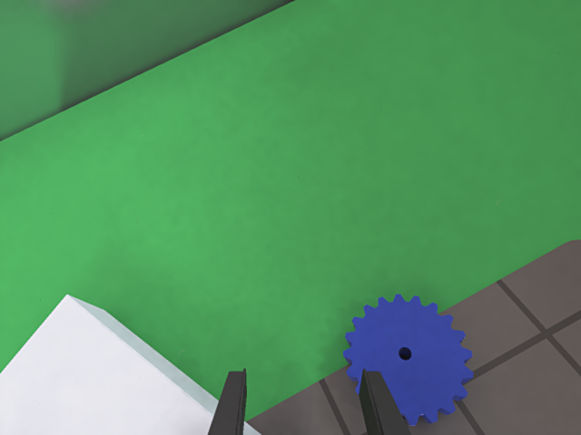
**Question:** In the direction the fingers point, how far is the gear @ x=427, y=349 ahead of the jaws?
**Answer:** 0.8 inches

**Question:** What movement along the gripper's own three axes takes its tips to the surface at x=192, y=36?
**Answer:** left: 3.6 inches, up: 4.5 inches and forward: 11.7 inches

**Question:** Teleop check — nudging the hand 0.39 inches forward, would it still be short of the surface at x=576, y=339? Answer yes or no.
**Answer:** yes

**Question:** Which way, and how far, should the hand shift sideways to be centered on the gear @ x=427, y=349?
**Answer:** right: 2.0 inches

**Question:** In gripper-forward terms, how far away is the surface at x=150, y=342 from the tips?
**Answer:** 2.5 inches

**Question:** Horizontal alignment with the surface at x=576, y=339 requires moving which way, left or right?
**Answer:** right

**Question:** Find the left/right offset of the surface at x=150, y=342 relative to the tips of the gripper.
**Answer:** left: 3.2 inches

